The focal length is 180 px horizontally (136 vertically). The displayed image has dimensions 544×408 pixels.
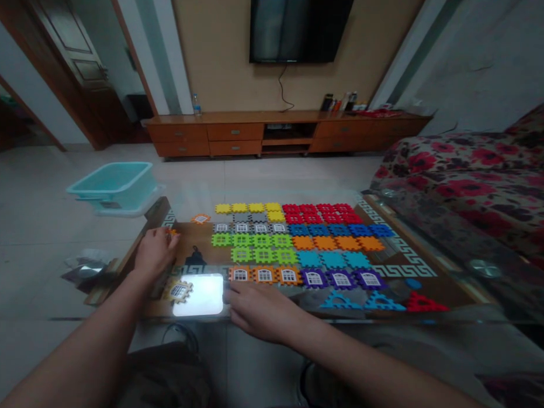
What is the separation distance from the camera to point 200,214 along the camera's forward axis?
56.7 cm

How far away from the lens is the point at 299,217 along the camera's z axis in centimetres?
60.2

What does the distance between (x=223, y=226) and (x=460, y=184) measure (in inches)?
40.76

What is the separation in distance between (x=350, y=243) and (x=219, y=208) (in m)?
0.41

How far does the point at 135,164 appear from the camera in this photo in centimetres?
59.1

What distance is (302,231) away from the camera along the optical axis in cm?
54.9

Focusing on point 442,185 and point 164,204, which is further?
point 442,185

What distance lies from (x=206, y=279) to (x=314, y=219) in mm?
713

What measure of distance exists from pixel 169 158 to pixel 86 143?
123.3cm

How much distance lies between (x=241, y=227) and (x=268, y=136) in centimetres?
178.3

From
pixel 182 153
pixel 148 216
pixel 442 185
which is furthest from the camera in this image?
pixel 182 153

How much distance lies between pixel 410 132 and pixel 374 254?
1800 mm

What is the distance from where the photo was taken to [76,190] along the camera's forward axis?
42.4 centimetres

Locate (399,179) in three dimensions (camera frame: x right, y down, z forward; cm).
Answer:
(70.6, -18.2, 118.0)

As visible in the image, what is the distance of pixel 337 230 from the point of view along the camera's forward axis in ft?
1.86

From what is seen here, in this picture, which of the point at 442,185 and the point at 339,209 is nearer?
the point at 339,209

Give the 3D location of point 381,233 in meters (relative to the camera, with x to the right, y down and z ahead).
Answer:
(0.303, 0.110, 0.578)

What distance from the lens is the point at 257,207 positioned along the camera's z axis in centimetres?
62.0

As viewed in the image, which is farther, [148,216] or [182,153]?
[182,153]

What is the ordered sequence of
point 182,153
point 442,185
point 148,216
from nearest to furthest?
point 148,216 → point 442,185 → point 182,153

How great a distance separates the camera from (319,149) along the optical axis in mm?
2028

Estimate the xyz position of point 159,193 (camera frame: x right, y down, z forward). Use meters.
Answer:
(-0.452, -0.059, 0.664)

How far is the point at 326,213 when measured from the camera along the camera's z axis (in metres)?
0.63
